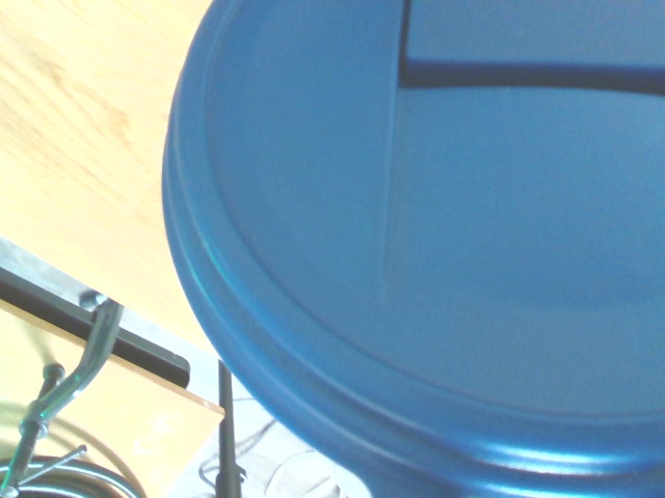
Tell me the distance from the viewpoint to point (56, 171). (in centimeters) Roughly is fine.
37 centimeters
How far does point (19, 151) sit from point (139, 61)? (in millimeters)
86 millimeters
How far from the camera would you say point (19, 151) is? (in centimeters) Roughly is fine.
36 centimeters
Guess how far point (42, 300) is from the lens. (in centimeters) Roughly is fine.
56 centimeters
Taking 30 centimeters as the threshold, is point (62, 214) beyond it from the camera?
yes
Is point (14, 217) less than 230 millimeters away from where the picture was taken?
no
